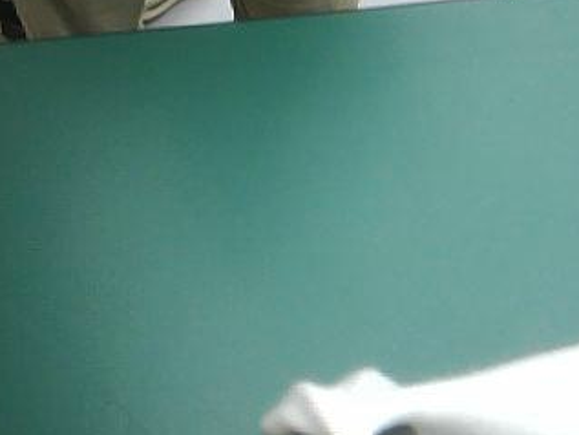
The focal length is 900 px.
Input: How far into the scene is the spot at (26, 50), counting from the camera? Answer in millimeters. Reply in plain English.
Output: 590 millimetres, roughly.
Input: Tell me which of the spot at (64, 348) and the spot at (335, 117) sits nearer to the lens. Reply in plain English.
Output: The spot at (64, 348) is the nearer one.
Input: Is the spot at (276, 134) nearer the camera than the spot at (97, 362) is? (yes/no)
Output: no
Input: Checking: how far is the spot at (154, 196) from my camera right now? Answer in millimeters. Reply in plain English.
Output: It's roughly 545 millimetres from the lens.
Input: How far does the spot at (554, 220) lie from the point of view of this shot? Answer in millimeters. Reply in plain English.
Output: Around 557 millimetres.
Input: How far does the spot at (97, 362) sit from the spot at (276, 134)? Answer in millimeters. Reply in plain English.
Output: Close to 182 millimetres.
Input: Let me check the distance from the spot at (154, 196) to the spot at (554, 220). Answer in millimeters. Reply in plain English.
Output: Looks like 246 millimetres.
